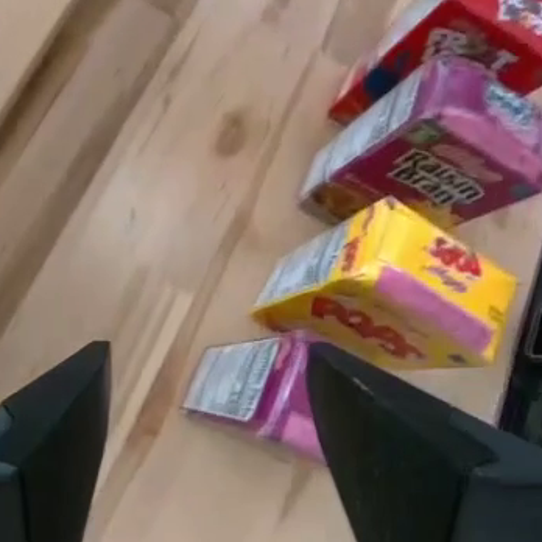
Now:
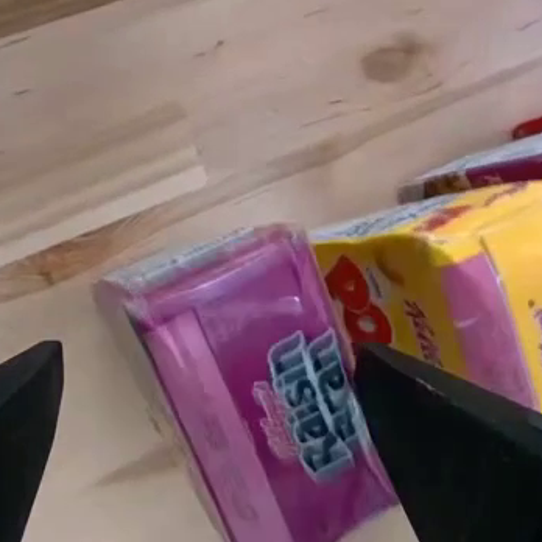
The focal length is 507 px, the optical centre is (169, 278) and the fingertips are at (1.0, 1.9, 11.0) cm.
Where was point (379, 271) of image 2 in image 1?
[341, 295]
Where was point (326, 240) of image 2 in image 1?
[298, 293]
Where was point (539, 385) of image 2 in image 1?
[458, 300]
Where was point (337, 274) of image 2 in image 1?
[317, 305]
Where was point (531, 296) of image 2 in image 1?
[420, 264]
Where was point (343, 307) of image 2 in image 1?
[335, 317]
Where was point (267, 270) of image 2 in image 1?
[305, 362]
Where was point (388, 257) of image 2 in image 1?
[341, 289]
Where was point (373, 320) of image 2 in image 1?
[357, 315]
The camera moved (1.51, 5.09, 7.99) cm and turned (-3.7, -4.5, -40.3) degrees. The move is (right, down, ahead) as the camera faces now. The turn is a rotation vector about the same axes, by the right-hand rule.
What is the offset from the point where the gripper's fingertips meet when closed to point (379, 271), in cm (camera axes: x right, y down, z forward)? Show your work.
Same point in image 1: (341, 295)
Lens distortion: small
Without the rotation = (341, 295) rotated by (3.7, 4.5, 40.3) degrees = (340, 388)
Parallax in y = 388 − 271 = 117 px
Pixels from centre = 388 − 278 = 110 px
Depth = (focal length × move down − pixels from centre × move ahead) / parallax = (507 × 5.09 − 110 × 7.99) / 117 = (2580.63 − 878.9) / 117 = 1701.73 / 117 = 14.5 cm
Right of the camera = (x − centre x) × depth / focal length = (379 − 169) × 14.5 / 507 = 6.0 cm
Down from the camera = (y − centre y) × depth / focal length = (271 − 278) × 14.5 / 507 = -0.2 cm
From the fingertips = (right, down, depth) − fingertips = (6.0, -0.2, 14.5) − (1.0, 1.9, 11.0) = (5.0, -2.1, 3.5) cm
If I closed now, would that point be between the fingertips? no
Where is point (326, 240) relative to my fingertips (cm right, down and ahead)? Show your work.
Same point in image 1: (298, 293)
Lens distortion: small
Without the rotation = (298, 293) rotated by (3.7, 4.5, 40.3) degrees = (307, 358)
Parallax in y = 358 − 240 = 118 px
Pixels from centre = 358 − 278 = 80 px
Depth = (focal length × move down − pixels from centre × move ahead) / parallax = (507 × 5.09 − 80 × 7.99) / 118 = (2580.63 − 639.2) / 118 = 1941.43 / 118 = 16.5 cm
Right of the camera = (x − centre x) × depth / focal length = (326 − 169) × 16.5 / 507 = 5.1 cm
Down from the camera = (y − centre y) × depth / focal length = (240 − 278) × 16.5 / 507 = -1.2 cm
From the fingertips = (right, down, depth) − fingertips = (5.1, -1.2, 16.5) − (1.0, 1.9, 11.0) = (4.1, -3.1, 5.5) cm
If I closed now, would that point be between the fingertips? no
